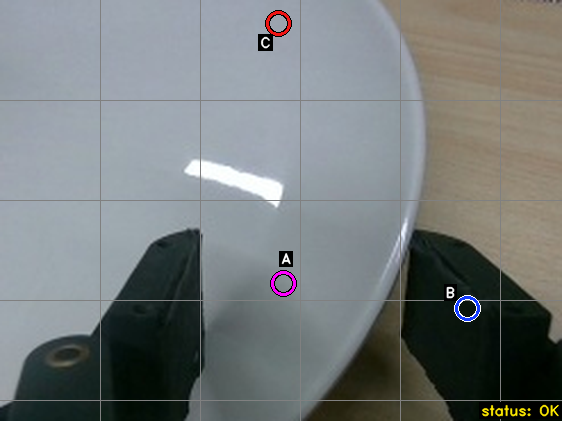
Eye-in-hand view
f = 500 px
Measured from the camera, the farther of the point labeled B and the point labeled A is the point labeled A.
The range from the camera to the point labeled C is 146 mm.
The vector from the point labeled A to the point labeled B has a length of 38 mm.
